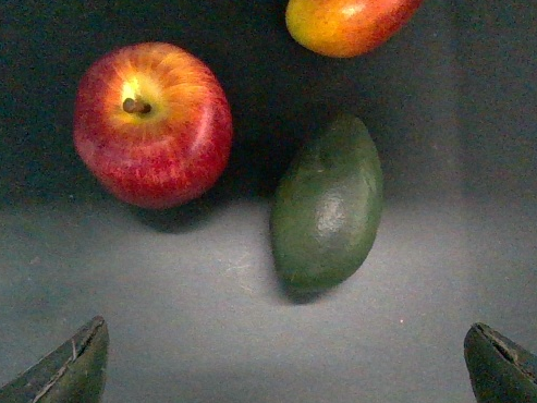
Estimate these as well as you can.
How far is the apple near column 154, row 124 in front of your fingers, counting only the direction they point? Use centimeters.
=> 11.6cm
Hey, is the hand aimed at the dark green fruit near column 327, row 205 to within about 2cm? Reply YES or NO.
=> NO
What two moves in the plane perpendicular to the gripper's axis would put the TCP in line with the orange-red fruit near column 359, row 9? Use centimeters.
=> 4.8cm to the right, 6.1cm up
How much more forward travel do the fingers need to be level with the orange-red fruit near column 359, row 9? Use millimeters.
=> 175mm
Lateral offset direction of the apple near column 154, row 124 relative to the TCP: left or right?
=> left
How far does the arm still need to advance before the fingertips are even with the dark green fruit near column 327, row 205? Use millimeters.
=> 107mm
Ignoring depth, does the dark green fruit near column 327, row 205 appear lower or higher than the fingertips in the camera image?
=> higher
